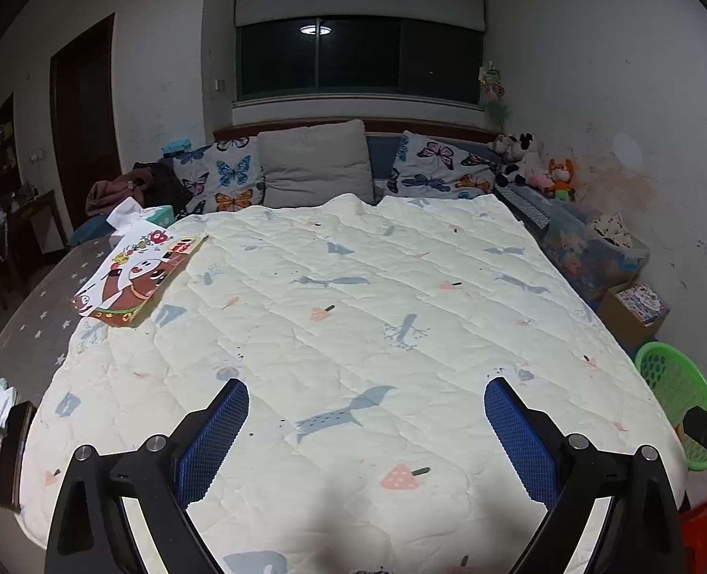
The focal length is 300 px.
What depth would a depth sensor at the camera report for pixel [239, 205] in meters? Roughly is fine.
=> about 1.47 m
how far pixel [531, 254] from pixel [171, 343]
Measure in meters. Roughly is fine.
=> about 0.58 m
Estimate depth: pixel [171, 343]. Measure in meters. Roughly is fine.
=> about 0.30 m
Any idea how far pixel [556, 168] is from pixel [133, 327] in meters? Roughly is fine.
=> about 1.72 m
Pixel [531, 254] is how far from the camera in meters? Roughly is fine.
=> about 0.47 m
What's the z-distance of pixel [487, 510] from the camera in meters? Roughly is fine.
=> about 0.16 m
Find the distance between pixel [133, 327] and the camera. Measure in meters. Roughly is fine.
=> about 0.32 m
